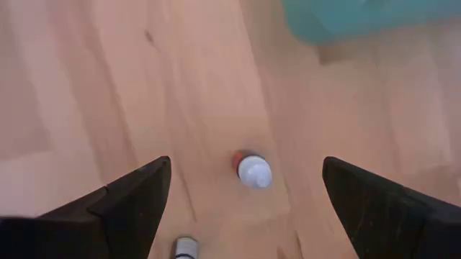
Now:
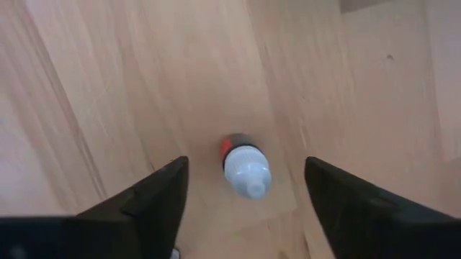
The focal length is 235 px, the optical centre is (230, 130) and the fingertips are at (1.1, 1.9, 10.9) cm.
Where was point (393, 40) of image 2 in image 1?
[357, 85]
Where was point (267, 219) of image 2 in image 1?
[267, 219]
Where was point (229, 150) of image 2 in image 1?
[241, 159]
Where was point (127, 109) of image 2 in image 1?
[166, 128]
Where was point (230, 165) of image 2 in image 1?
[243, 170]
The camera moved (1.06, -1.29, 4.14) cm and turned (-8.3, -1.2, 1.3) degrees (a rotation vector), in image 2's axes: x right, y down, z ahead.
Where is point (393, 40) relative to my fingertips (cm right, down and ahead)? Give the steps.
Same point in image 1: (357, 85)
Lens distortion: small
With the camera's turn undone = (357, 85) rotated by (8.3, 1.2, -1.3) degrees = (367, 45)
Parallax in x = 367 - 393 = -26 px
Pixels from centre = 367 - 230 = 137 px
Depth = (focal length · move right - pixels from centre · move ahead) / parallax = (235 · 1.06 - 137 · 4.14) / (-26) = (249.1 - 567.18) / (-26) = -318.08 / (-26) = 12.2 cm
Right of the camera = (x - centre x) · depth / focal length = (393 - 230) · 12.2 / 235 = 8.5 cm
Down from the camera = (y - centre y) · depth / focal length = (40 - 130) · 12.2 / 235 = -4.7 cm
From the fingertips = (right, down, depth) - fingertips = (8.5, -4.7, 12.2) - (1.1, 1.9, 10.9) = (7.4, -6.6, 1.3) cm
Between the fingers? no
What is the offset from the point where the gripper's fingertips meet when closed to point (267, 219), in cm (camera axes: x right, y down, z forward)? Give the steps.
Same point in image 1: (267, 219)
Lens distortion: small
With the camera's turn undone = (267, 219) rotated by (8.3, 1.2, -1.3) degrees = (272, 181)
Parallax in y = 181 - 219 = -38 px
Pixels from centre = 181 - 130 = 51 px
Depth = (focal length · move down - pixels from centre · move ahead) / parallax = (235 · (-1.29) - 51 · 4.14) / (-38) = (-303.15 - 211.14) / (-38) = -514.29 / (-38) = 13.5 cm
Right of the camera = (x - centre x) · depth / focal length = (267 - 230) · 13.5 / 235 = 2.1 cm
Down from the camera = (y - centre y) · depth / focal length = (219 - 130) · 13.5 / 235 = 5.1 cm
From the fingertips = (right, down, depth) - fingertips = (2.1, 5.1, 13.5) - (1.1, 1.9, 10.9) = (1.0, 3.2, 2.6) cm
Between the fingers? no
